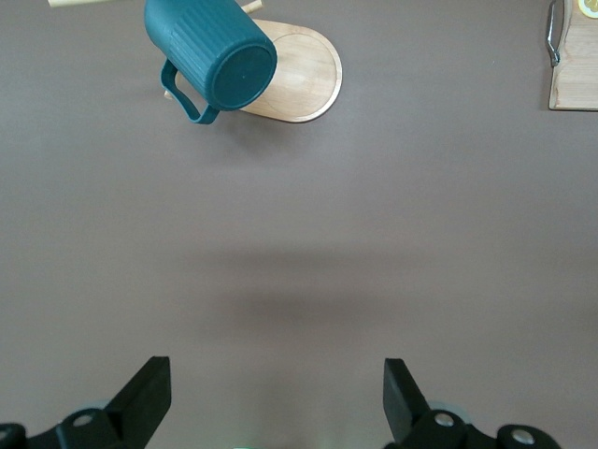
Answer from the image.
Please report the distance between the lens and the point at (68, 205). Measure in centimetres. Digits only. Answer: 59.5
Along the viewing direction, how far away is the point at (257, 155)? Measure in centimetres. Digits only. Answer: 57.4
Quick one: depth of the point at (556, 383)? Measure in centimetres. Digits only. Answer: 62.4
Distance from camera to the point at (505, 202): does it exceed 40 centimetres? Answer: Yes
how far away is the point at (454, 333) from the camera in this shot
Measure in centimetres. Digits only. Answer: 61.4
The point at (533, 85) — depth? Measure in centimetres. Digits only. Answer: 54.4
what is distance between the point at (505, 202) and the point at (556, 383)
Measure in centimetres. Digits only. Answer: 33.5
